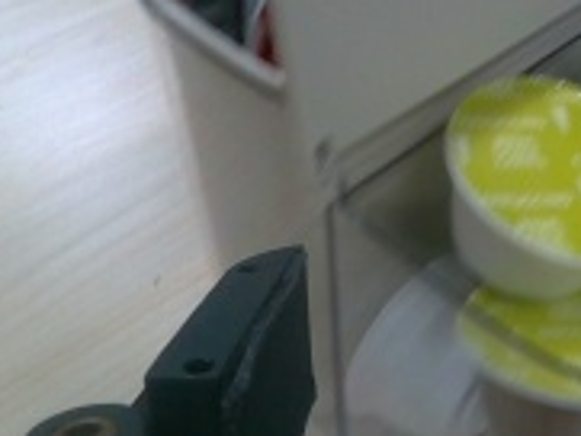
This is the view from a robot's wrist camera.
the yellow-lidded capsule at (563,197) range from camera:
0.144 m
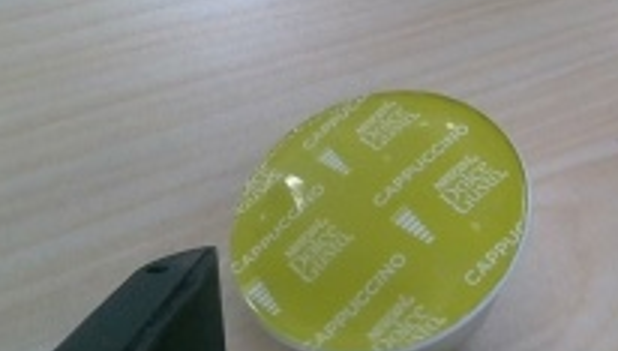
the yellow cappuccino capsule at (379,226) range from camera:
0.112 m
